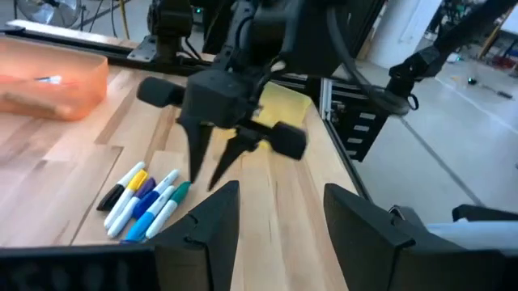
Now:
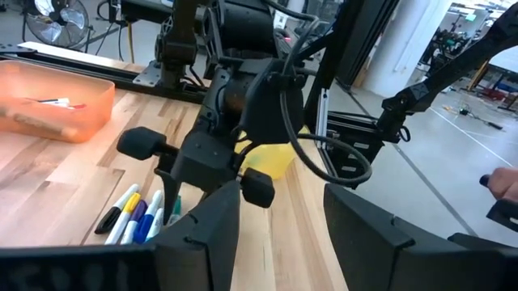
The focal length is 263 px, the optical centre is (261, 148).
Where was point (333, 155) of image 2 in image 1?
[339, 127]
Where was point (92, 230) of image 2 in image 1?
[93, 208]
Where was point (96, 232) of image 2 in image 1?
[98, 209]
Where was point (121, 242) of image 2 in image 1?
[123, 218]
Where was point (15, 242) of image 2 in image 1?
[15, 220]
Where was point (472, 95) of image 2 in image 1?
[481, 64]
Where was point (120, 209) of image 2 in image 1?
[123, 187]
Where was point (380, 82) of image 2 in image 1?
[386, 53]
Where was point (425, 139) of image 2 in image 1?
[432, 111]
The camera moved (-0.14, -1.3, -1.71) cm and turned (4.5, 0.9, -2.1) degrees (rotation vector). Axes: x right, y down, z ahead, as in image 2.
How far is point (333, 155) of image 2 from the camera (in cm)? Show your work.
Same point in image 1: (339, 127)
Lens distortion: small
With the camera's turn undone = (339, 127) rotated by (-4.5, -0.9, 2.1) degrees = (335, 151)
Disparity in y = 151 - 155 = -4 px, too small to triangulate
Depth ~ 76.5 cm
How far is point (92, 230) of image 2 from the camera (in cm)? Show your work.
Same point in image 1: (93, 208)
Lens distortion: small
With the camera's turn undone = (93, 208) rotated by (-4.5, -0.9, 2.1) degrees = (81, 224)
Disparity in x = 81 - 92 = -11 px
Pixels from centre = 81 - 261 = -180 px
Depth = (focal length * move right - pixels from centre * move ahead) / disparity = (263 * (-0.14) - (-180) * (-1.71)) / (-11) = (-36.82 - 307.8) / (-11) = -344.62 / (-11) = 31.3 cm
